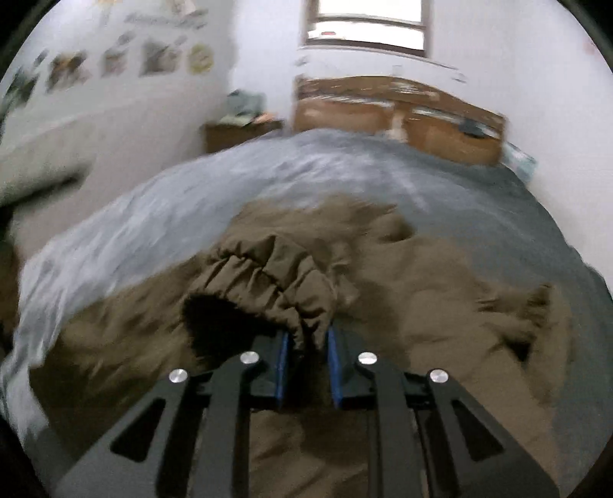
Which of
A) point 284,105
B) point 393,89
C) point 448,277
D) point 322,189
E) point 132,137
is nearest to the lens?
point 448,277

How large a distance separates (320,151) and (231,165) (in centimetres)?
49.3

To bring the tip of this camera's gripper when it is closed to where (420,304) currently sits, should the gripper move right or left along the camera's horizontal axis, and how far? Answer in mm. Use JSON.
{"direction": "right", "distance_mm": 152}

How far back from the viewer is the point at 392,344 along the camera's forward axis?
0.25m

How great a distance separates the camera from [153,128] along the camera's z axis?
132.4cm

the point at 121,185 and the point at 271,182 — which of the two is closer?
the point at 271,182

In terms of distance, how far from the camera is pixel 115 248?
1.175 feet

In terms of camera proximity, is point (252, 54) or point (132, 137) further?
point (252, 54)

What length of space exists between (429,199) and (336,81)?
1554 millimetres

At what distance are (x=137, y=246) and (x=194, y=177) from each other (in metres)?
0.43

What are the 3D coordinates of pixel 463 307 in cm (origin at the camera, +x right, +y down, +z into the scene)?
(22.6, 8.0, 28.5)

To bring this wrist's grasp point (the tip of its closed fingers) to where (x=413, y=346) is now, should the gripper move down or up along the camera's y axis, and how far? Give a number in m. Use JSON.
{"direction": "down", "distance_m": 0.077}

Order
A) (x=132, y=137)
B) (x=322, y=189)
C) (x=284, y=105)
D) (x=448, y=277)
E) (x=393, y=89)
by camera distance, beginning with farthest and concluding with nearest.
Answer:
(x=284, y=105) > (x=393, y=89) > (x=132, y=137) > (x=322, y=189) > (x=448, y=277)

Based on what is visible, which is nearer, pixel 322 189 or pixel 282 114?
pixel 322 189

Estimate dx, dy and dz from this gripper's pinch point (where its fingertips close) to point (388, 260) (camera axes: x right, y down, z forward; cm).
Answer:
(12.3, -2.4, 22.7)

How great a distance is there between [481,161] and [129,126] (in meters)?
2.62

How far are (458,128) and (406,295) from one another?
6.176 feet

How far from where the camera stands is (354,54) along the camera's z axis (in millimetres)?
1480

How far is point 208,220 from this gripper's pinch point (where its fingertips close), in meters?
0.44

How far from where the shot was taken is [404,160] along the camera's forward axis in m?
1.19

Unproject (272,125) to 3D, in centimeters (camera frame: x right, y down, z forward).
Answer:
(-31.1, -107.8, 179.5)

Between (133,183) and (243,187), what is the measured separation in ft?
4.23

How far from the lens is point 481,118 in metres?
1.35

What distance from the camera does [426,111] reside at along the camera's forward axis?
149.5cm

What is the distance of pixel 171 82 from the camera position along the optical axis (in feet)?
4.21

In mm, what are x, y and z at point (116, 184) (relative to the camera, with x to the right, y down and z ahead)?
(-1317, -469, 1172)

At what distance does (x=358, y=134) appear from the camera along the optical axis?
148.1cm
